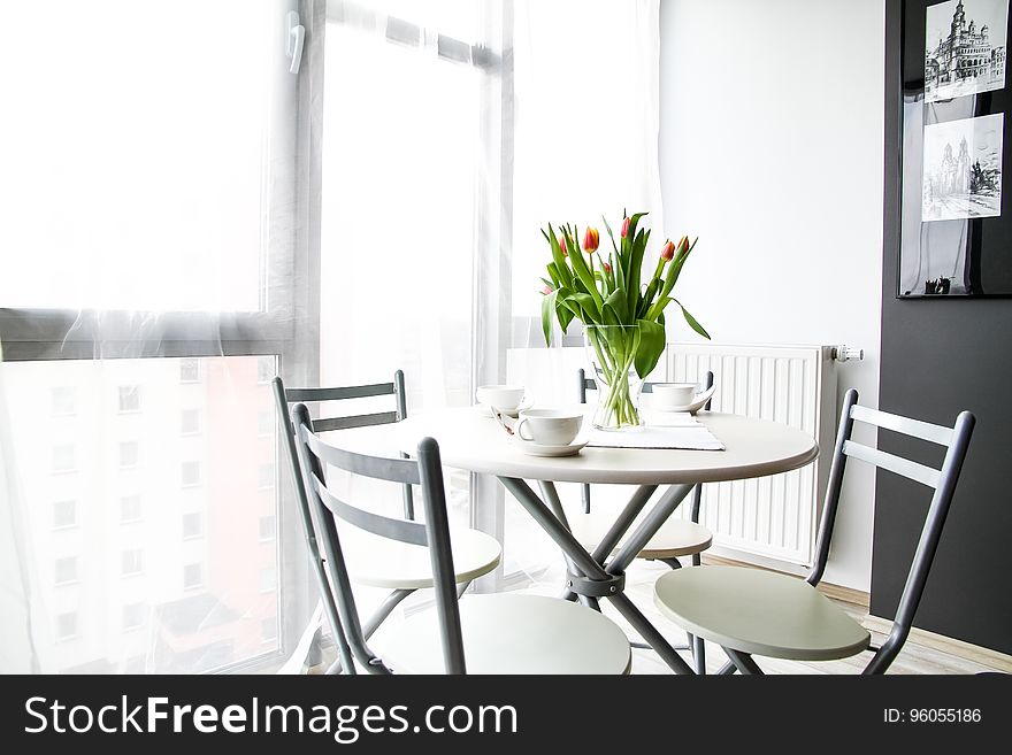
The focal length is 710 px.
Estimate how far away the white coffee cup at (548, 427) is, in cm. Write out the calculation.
Edge pixels: (513, 426), (582, 425)
Actual size ≈ 13.3 cm
Apparent size = √((582 - 513)² + (426 - 425)²) = 69 px
Depth = focal length × actual size / apparent size = 710 × 13.3 / 69 = 136.9 cm
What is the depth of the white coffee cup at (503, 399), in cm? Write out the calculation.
Edge pixels: (476, 398), (524, 399)
Actual size ≈ 12.1 cm
Apparent size = √((524 - 476)² + (399 - 398)²) = 48 px
Depth = focal length × actual size / apparent size = 710 × 12.1 / 48 = 179.0 cm
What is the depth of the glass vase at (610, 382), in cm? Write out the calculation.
Edge pixels: (610, 325), (619, 429)
Actual size ≈ 25.2 cm
Apparent size = √((619 - 610)² + (429 - 325)²) = 104 px
Depth = focal length × actual size / apparent size = 710 × 25.2 / 104 = 172.0 cm
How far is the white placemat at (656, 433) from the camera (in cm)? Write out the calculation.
Edge pixels: (587, 433), (715, 436)
Actual size ≈ 28.9 cm
Apparent size = √((715 - 587)² + (436 - 433)²) = 128 px
Depth = focal length × actual size / apparent size = 710 × 28.9 / 128 = 160.3 cm
